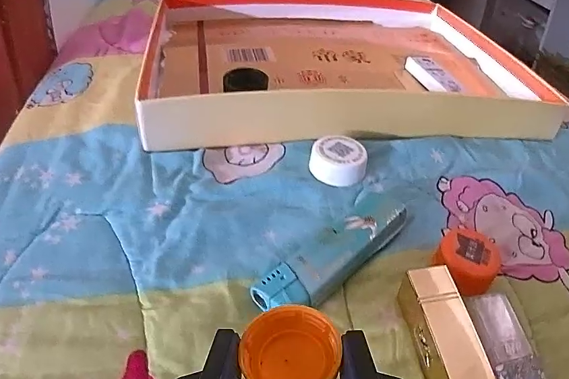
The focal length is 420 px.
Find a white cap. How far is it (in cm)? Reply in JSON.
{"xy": [340, 160], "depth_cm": 20.8}
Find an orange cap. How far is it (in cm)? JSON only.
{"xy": [291, 348], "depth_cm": 12.2}
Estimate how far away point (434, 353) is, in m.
0.136
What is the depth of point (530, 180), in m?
0.232
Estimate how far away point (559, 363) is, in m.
0.146
